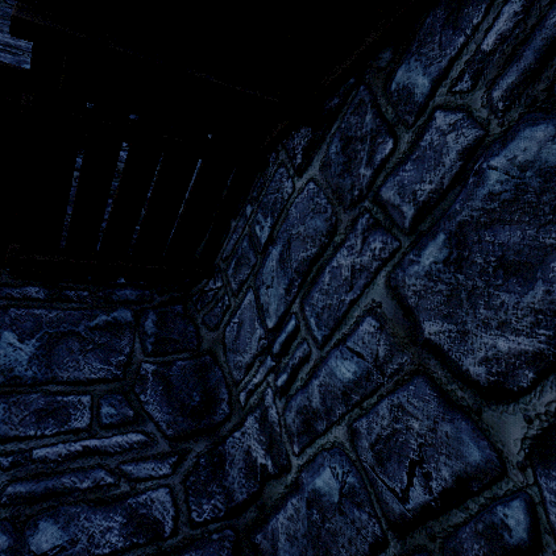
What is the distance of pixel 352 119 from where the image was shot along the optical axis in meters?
2.53

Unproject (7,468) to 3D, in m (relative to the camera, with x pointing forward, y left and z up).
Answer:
(3.10, 1.81, -1.26)

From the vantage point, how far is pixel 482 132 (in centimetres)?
175

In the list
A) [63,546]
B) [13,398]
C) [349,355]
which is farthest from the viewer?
[13,398]

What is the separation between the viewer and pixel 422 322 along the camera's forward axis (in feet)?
6.57

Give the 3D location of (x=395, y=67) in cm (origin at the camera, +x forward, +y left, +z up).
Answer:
(222, -67, 118)

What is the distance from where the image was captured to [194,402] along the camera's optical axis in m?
3.89

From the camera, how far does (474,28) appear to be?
1792 mm

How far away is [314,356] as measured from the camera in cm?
275

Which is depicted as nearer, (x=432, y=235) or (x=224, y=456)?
(x=432, y=235)

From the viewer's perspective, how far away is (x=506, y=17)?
1659 mm

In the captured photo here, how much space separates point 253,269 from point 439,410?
2.02 meters

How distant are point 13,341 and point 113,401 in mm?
959

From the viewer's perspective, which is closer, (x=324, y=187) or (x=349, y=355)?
(x=349, y=355)

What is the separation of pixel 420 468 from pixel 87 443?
254 centimetres

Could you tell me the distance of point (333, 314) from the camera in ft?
8.52

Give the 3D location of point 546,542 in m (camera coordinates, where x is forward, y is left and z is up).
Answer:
(1.50, -0.94, -0.91)

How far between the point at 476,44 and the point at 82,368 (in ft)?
12.2

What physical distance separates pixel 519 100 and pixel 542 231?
0.55m

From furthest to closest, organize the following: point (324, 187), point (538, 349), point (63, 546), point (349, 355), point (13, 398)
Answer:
point (13, 398) > point (63, 546) > point (324, 187) > point (349, 355) > point (538, 349)

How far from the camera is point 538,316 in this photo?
5.03 feet

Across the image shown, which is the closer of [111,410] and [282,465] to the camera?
[282,465]

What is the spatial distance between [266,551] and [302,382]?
3.95 ft
